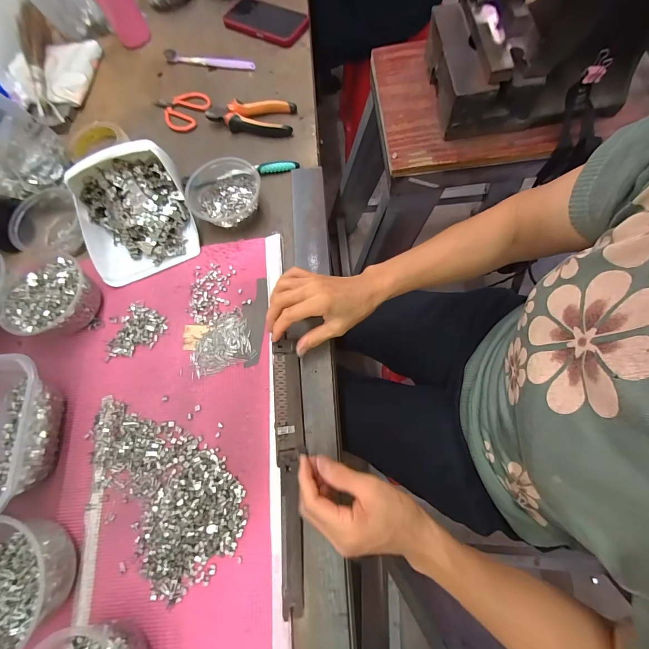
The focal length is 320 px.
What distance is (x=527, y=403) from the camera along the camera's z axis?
0.996 ft

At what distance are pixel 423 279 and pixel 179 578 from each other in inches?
17.11

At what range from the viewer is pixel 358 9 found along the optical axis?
0.895 metres

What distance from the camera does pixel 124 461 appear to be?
389 mm

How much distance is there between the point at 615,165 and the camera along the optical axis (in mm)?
269

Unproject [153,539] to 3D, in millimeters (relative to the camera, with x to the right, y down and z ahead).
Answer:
(-190, 239, 358)

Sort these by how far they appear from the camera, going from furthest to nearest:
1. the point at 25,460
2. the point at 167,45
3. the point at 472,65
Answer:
the point at 167,45, the point at 472,65, the point at 25,460

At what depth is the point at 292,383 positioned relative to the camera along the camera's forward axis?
396 mm

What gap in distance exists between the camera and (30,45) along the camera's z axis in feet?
1.951

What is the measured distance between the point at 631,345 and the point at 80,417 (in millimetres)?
564

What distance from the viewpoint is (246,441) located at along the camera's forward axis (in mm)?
388

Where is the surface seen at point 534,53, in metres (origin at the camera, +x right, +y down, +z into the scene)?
(0.306, -0.396, 0.471)

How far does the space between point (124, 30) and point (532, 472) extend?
0.983 metres

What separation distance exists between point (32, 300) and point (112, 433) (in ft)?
0.674

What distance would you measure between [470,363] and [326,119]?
4.683 ft

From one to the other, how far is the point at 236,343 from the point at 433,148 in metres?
0.456

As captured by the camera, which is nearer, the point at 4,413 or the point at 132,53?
the point at 4,413

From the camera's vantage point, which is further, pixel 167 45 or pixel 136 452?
pixel 167 45

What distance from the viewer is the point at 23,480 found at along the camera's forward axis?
0.367 metres

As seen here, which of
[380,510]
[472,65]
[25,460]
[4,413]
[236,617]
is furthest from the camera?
[472,65]

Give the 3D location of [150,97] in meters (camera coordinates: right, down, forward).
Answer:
(-0.324, -0.423, 0.601)

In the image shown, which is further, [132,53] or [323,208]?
[132,53]

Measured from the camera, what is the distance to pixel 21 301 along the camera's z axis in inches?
16.60
